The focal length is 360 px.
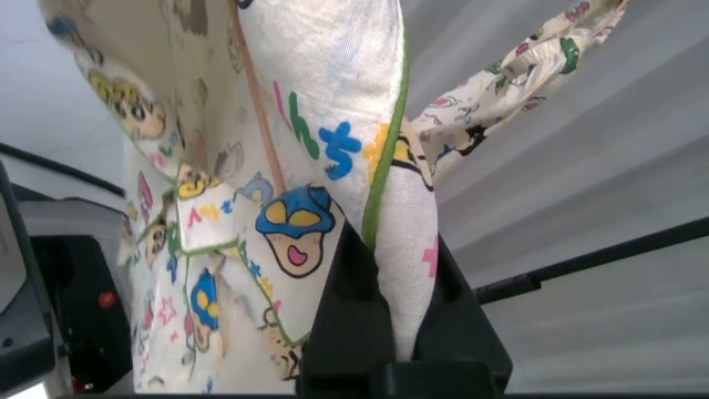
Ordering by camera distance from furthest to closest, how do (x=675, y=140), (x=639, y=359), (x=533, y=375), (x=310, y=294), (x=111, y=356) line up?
1. (x=533, y=375)
2. (x=639, y=359)
3. (x=675, y=140)
4. (x=111, y=356)
5. (x=310, y=294)

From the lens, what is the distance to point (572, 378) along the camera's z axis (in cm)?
123.6

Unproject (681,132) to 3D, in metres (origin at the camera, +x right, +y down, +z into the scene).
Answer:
(0.802, -0.165, 0.849)

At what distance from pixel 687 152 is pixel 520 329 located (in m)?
0.821

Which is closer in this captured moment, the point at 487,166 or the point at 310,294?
the point at 310,294

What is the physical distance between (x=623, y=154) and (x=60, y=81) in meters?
1.614

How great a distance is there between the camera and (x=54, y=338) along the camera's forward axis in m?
0.311

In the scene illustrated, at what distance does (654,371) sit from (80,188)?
170.8 centimetres

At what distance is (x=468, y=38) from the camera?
4.075 ft

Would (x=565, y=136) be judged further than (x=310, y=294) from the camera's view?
Yes

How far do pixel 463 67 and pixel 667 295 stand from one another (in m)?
0.933

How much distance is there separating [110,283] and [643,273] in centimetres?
133.2

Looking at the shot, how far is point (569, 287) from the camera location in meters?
1.156

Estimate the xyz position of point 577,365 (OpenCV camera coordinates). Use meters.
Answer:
(0.782, 0.566, 1.212)

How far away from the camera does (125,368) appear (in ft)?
2.093

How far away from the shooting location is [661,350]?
1019 millimetres

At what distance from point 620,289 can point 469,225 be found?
0.518m

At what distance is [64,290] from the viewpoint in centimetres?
65.1

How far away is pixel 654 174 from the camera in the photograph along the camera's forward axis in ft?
2.982

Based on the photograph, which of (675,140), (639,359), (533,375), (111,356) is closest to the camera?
(111,356)

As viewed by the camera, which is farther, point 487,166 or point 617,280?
point 487,166

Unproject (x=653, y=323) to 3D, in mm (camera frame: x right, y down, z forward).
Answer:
(885, 358, 1027)

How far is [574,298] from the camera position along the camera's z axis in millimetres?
1168
